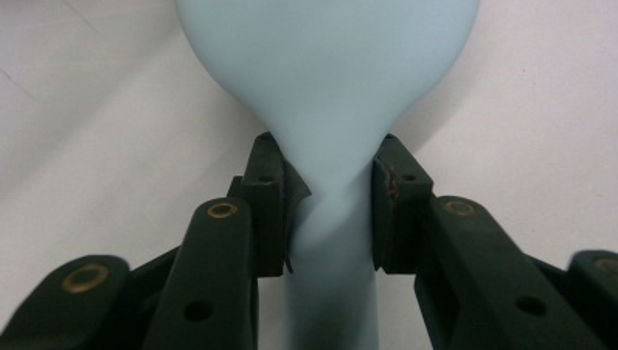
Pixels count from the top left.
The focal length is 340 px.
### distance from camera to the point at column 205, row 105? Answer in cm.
10.8 centimetres.

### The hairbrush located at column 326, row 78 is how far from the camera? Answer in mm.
69 millimetres.

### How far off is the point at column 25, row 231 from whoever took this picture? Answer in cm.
10.8 centimetres.

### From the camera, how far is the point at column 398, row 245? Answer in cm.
7.5 centimetres.

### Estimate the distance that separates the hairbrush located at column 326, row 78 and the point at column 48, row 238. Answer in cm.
10.4 centimetres.

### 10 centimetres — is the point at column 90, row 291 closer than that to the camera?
Yes.

